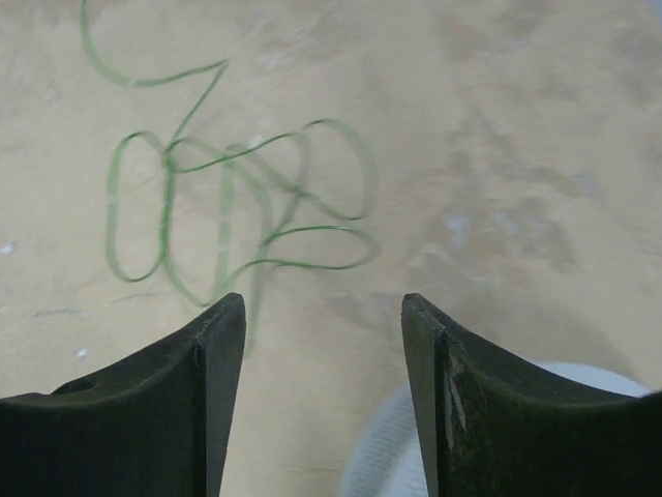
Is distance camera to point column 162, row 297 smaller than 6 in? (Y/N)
N.
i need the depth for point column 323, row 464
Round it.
About 10 in.
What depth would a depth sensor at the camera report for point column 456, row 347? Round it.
About 4 in.
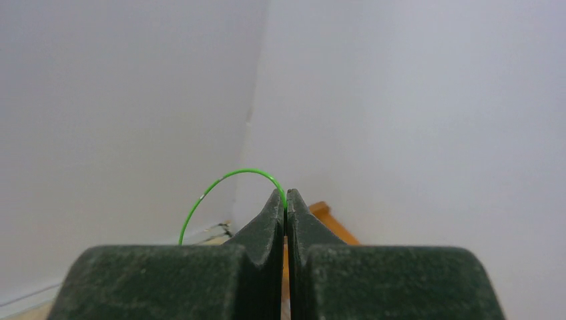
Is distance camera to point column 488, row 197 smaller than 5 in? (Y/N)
N.
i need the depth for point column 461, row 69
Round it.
About 10 in.
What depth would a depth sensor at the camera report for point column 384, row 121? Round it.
About 13 in.
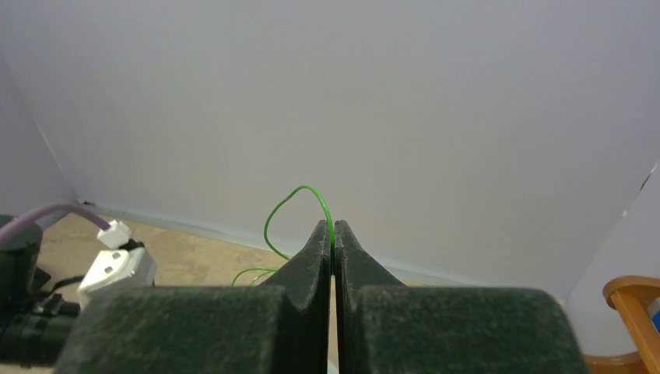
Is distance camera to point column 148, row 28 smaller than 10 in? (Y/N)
N.
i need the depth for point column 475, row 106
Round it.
About 20 in.
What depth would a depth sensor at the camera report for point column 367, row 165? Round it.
About 24 in.
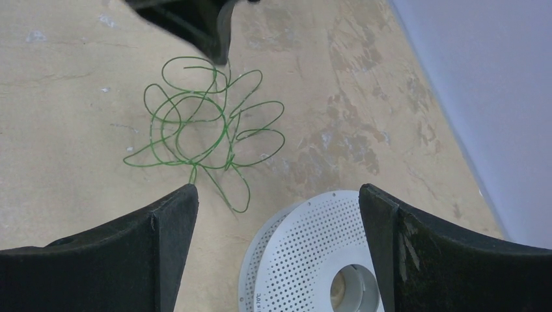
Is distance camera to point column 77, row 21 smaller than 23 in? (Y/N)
Y.
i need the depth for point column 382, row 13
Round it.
About 19 in.
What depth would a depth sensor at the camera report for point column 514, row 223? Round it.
About 18 in.
